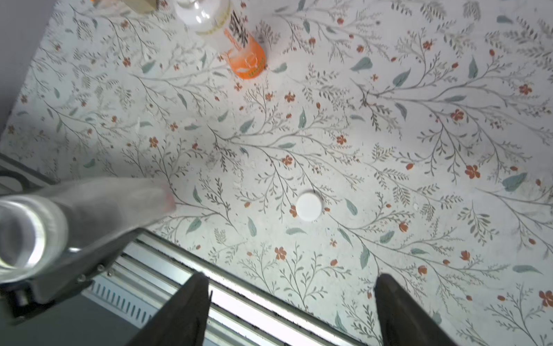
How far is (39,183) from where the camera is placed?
0.491 meters

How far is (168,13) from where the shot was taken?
441 mm

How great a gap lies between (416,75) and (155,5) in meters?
0.483

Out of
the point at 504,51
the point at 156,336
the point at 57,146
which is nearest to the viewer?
the point at 156,336

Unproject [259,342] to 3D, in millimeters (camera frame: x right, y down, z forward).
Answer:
(-23, 233, 367)

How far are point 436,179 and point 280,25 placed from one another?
13.12 inches

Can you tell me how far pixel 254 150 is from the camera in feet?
1.263

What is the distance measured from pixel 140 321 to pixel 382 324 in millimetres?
455

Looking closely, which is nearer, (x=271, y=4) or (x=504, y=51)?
(x=504, y=51)

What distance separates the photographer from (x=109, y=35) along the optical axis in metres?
0.472

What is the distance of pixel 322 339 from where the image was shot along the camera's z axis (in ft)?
1.152

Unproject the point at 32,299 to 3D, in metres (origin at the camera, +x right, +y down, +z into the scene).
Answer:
(-0.196, 0.094, 0.209)

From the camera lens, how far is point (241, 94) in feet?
1.297

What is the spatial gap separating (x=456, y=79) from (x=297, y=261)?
1.119 ft

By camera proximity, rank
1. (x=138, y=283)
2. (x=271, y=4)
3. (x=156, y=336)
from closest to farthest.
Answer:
(x=156, y=336)
(x=271, y=4)
(x=138, y=283)

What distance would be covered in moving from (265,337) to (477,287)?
301 mm

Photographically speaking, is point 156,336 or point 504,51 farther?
point 504,51

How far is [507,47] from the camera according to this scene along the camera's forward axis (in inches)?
11.66

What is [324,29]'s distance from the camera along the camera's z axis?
14.29 inches

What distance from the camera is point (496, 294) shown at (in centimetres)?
29.5

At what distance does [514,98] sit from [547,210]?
0.142 metres

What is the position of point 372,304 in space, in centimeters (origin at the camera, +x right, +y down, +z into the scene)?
(13.7, 17.1, 33.2)

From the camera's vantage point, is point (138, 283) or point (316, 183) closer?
point (316, 183)
